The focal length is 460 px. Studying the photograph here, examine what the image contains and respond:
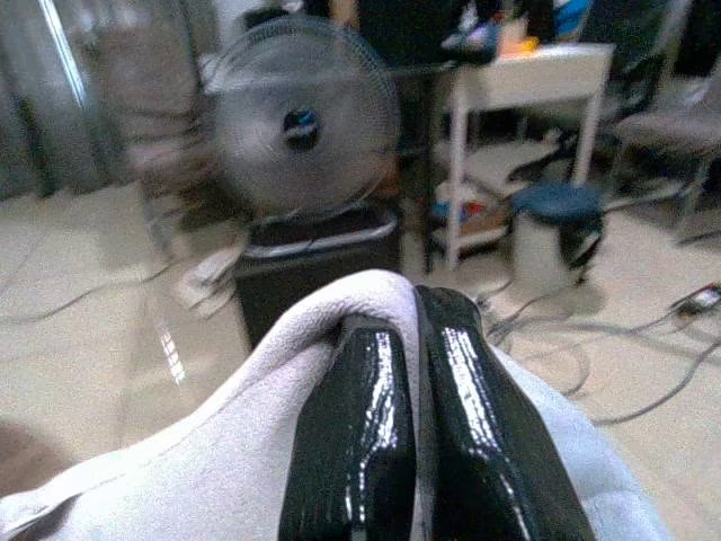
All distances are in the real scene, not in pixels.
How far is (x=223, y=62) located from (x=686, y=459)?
1.298 metres

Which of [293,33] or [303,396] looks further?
[293,33]

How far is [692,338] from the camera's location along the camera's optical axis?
1.223m

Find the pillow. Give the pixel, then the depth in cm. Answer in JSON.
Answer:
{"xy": [204, 475], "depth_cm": 10.2}

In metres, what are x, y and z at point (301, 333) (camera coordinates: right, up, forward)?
(-0.012, -0.012, 0.091)

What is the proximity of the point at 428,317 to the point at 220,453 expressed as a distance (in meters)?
0.057

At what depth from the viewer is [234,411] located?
99 millimetres

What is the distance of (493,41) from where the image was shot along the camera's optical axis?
1.326m

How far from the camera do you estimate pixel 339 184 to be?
3.687 ft

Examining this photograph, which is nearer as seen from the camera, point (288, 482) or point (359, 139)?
point (288, 482)

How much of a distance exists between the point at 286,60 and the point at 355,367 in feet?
3.544

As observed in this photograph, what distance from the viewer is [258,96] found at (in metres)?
1.024

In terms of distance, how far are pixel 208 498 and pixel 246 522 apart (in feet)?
0.036

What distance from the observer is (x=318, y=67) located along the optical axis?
102.9cm

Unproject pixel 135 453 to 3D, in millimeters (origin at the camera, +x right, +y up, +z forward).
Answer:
(-58, -47, 117)

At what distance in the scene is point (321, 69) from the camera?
1.030 meters

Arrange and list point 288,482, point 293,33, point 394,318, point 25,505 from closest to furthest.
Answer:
point 288,482 < point 394,318 < point 25,505 < point 293,33

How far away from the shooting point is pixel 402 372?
0.068 meters
